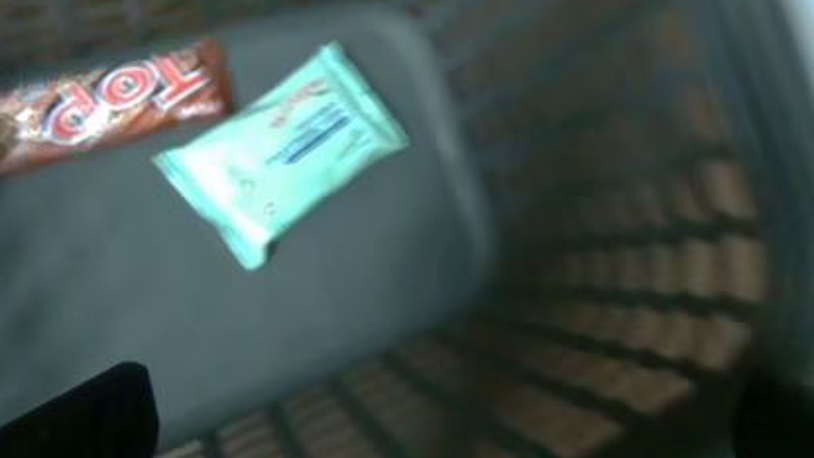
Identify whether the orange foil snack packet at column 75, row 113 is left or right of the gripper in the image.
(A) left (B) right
(A) left

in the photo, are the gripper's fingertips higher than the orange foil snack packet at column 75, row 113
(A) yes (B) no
(B) no

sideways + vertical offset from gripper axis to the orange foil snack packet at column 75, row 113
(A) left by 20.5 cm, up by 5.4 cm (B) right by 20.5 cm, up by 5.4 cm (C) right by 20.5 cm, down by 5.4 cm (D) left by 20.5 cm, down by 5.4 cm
(D) left by 20.5 cm, down by 5.4 cm

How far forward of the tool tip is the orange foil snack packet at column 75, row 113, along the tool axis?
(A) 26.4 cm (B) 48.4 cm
(A) 26.4 cm

